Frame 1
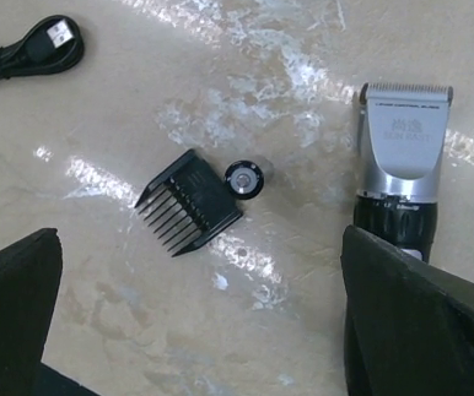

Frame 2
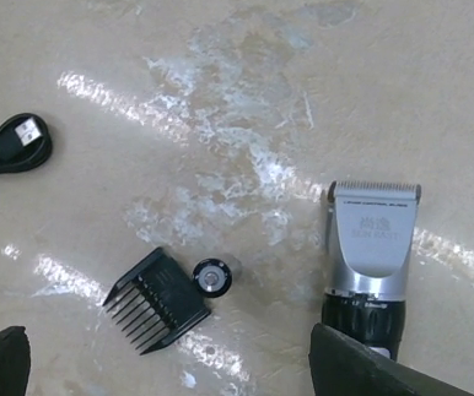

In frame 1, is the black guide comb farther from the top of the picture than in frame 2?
no
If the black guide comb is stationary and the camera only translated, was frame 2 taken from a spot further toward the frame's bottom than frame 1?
no
